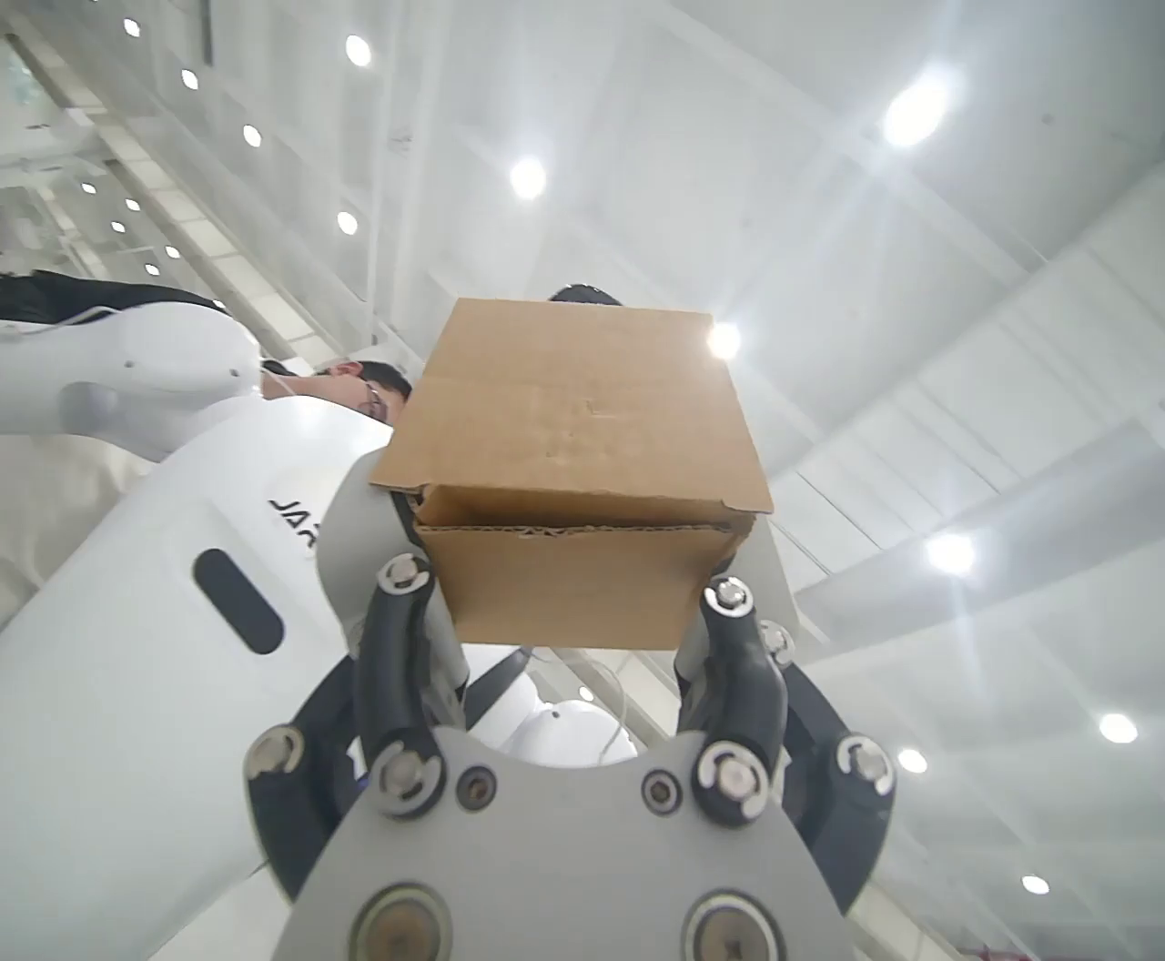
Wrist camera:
How wide is the small brown corrugated cardboard carton from the gripper's point of view (mm)? -> approx. 85 millimetres
the depth at the small brown corrugated cardboard carton (mm)? -> approx. 95 millimetres
